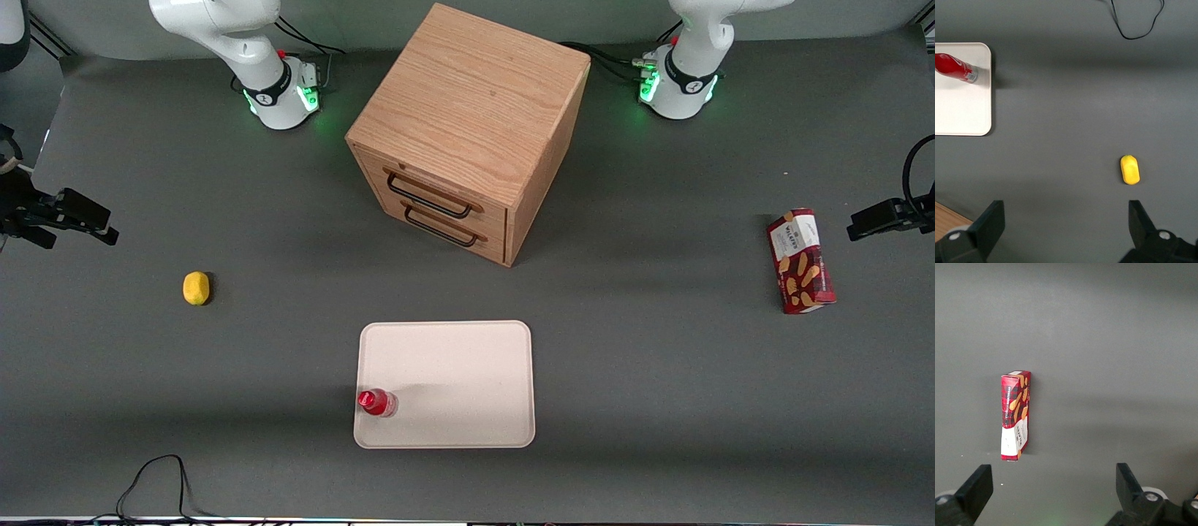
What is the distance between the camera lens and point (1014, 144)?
24.59 inches

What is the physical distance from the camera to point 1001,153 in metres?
0.63

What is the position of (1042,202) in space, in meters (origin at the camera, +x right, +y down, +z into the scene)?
(-0.069, 0.209, 0.625)

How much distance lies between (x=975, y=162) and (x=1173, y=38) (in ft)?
2.20

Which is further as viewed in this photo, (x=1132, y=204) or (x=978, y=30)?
(x=978, y=30)

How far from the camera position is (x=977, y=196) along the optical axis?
2.107 ft

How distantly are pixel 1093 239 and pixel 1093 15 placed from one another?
0.65 m

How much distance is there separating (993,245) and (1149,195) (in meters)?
0.56

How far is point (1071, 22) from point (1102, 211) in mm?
550

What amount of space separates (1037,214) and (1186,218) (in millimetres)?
435

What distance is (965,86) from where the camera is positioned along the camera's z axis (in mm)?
629

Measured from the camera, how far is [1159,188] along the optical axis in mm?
593

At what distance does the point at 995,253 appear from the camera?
64.6 centimetres

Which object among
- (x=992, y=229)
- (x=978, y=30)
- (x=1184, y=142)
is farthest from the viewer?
(x=978, y=30)

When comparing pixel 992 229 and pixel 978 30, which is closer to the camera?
pixel 992 229

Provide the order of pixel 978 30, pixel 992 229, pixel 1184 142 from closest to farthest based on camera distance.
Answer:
1. pixel 992 229
2. pixel 1184 142
3. pixel 978 30

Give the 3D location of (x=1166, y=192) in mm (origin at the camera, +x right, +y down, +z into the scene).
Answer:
(288, 176, 591)

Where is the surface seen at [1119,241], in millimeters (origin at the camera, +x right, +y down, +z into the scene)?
(157, 324, 610)

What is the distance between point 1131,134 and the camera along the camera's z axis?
593 millimetres

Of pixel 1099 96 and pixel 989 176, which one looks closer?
pixel 1099 96

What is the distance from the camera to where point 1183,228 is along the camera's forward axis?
1.940 ft

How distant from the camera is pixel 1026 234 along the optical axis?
2.081ft

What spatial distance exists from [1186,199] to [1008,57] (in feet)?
2.15
